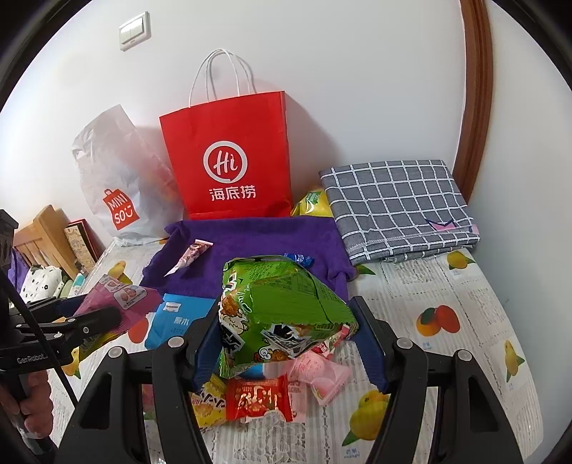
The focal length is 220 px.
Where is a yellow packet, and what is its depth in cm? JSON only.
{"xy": [314, 203], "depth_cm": 43.9}
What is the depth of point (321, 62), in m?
0.329
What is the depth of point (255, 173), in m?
0.383
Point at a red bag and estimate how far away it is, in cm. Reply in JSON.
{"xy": [227, 149], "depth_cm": 35.2}
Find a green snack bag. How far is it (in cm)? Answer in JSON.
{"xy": [275, 309], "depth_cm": 8.6}
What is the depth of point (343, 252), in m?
0.347
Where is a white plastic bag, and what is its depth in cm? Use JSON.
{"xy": [128, 186], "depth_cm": 34.4}
